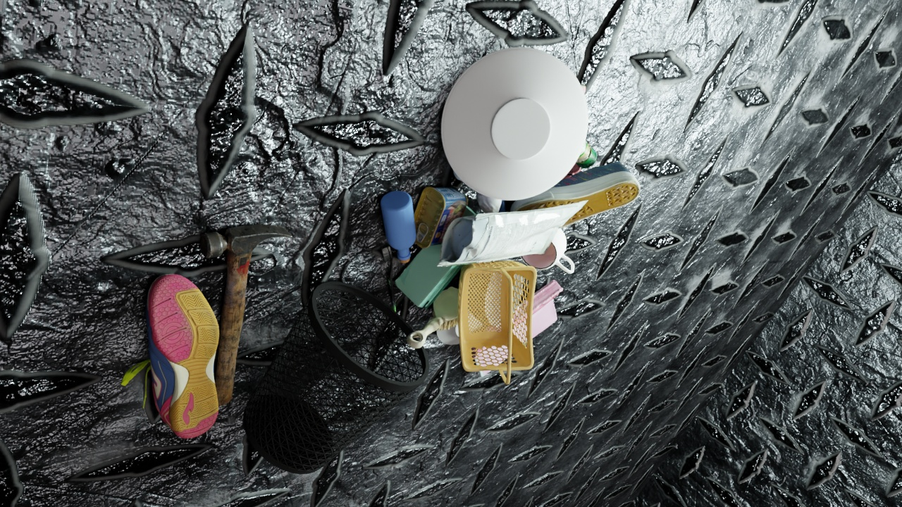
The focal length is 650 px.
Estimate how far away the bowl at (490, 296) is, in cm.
124.2
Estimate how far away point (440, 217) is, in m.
1.020
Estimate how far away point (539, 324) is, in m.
1.393
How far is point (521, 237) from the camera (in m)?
1.052
